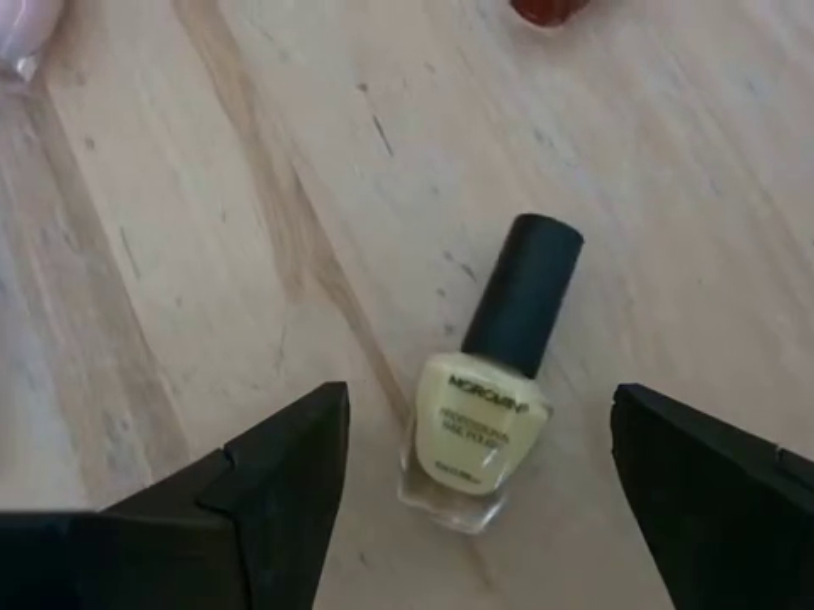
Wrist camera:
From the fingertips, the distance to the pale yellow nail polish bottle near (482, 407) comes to 0.5 cm.
